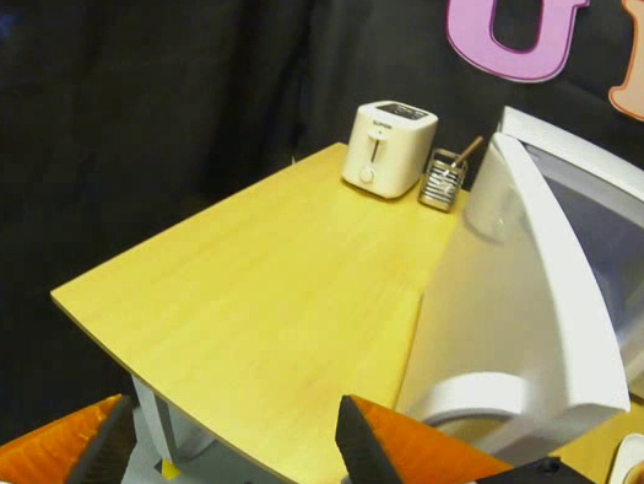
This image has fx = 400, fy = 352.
(1) Depth estimate for point (138, 101), please.
Solution: Approximately 518 millimeters.
(2) farther from camera: point (421, 456) or point (25, 316)?
Solution: I think point (25, 316).
(3) Tell me the distance between the camera and point (250, 339).
Solution: I'd estimate 374 millimeters.
